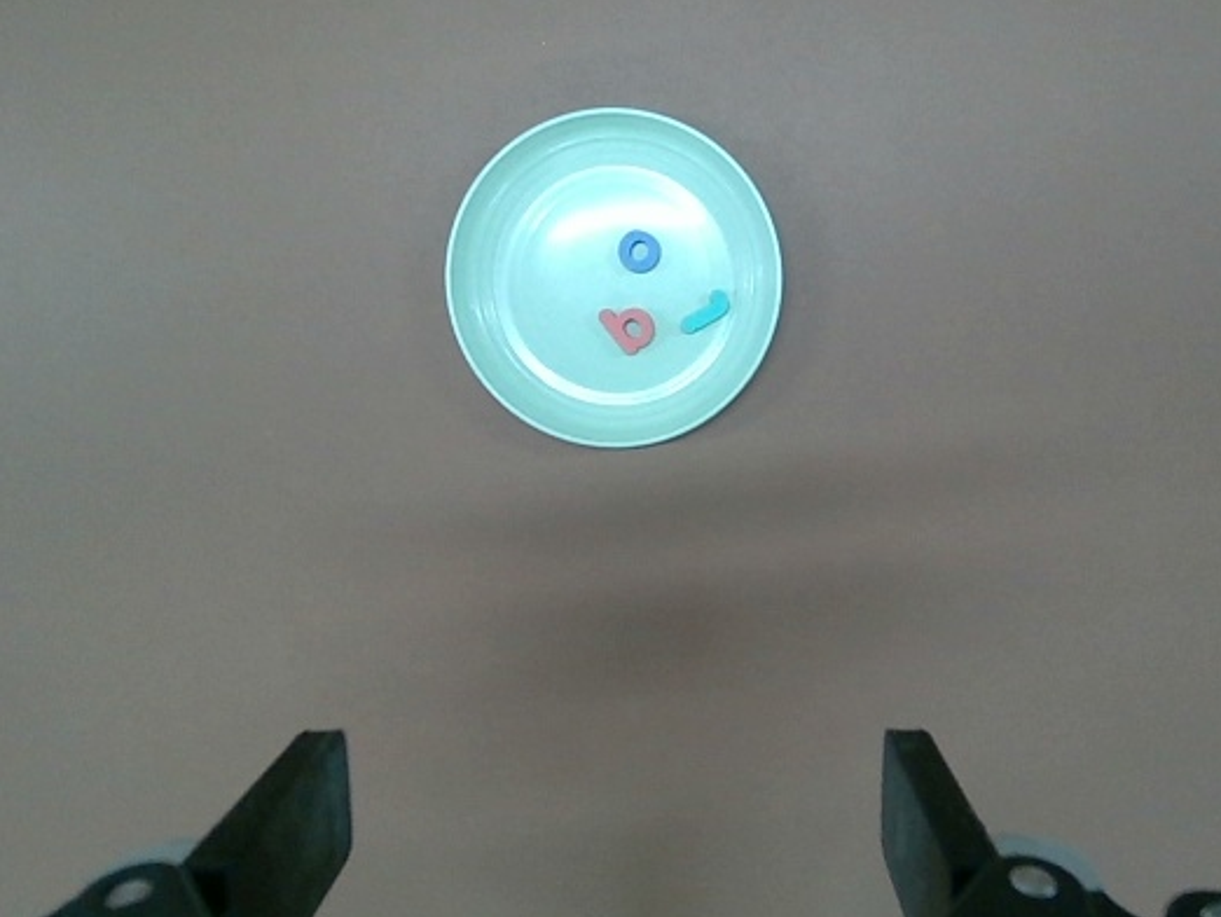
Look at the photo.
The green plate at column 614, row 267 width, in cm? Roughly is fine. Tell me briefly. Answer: The breadth of the green plate at column 614, row 267 is about 19 cm.
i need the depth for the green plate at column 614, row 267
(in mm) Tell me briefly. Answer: In camera coordinates, the green plate at column 614, row 267 has a depth of 548 mm.
